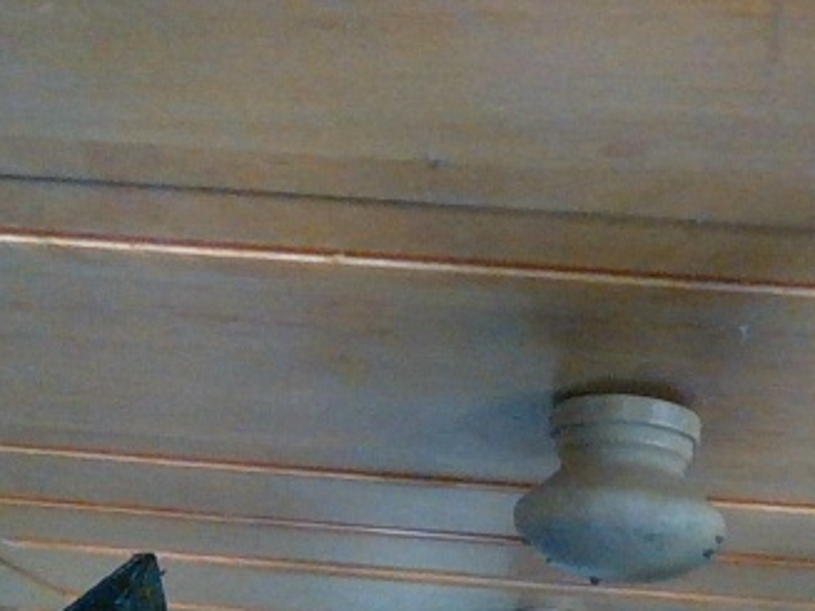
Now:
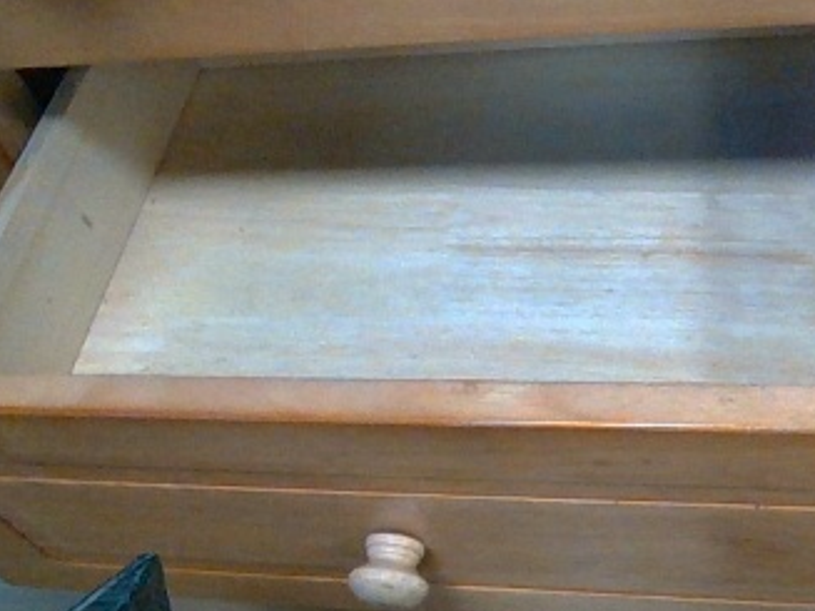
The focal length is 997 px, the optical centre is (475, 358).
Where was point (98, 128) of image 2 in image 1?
out of view
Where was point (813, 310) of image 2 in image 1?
out of view
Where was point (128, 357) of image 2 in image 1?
out of view
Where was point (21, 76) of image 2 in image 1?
out of view
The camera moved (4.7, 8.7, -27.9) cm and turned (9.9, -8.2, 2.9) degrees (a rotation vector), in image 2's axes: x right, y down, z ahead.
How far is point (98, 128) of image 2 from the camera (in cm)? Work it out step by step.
In image 1: out of view, so can't triangulate
Depth ≈ 41.8 cm
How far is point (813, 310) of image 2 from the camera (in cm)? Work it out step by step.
In image 1: out of view, so can't triangulate
Depth ≈ 36.8 cm
